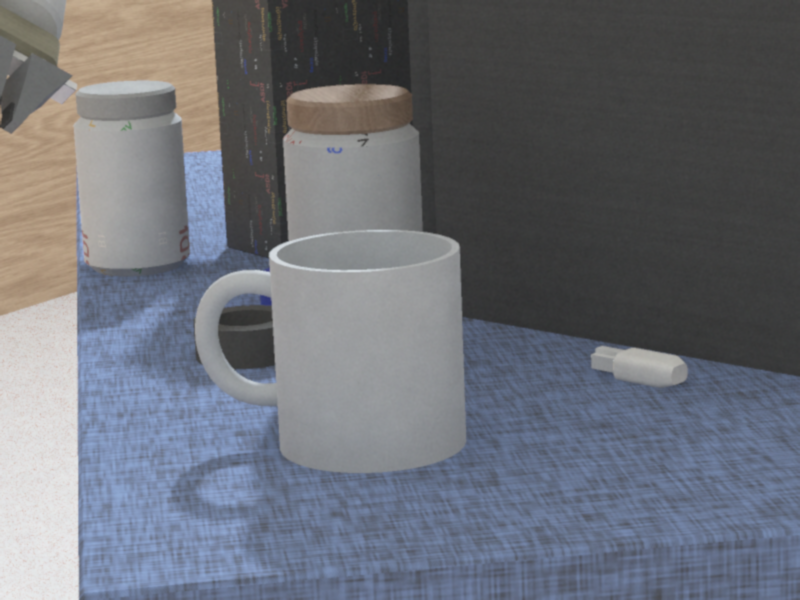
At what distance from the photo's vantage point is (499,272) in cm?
109.0

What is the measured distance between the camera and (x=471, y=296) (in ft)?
3.627

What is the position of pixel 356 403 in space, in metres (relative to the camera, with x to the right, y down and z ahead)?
(-0.017, 0.042, 0.866)

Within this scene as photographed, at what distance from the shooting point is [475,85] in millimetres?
1075

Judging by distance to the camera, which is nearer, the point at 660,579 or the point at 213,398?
the point at 660,579

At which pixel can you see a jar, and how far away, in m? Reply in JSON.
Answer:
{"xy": [131, 178], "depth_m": 1.215}

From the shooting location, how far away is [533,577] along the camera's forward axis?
77.8 centimetres

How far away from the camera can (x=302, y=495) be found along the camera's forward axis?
2.786 ft

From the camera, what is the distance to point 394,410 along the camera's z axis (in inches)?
34.17

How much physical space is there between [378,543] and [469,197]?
1.096 ft

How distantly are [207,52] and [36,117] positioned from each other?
648 mm

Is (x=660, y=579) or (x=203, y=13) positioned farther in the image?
(x=203, y=13)

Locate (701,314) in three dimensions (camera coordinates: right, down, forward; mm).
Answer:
(141, 7, 1011)

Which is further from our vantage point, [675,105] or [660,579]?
[675,105]

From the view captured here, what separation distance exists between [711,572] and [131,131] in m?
0.534

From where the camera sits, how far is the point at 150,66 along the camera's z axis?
5431 mm

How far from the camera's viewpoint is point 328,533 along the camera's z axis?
0.806 meters

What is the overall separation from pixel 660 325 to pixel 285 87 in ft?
1.018
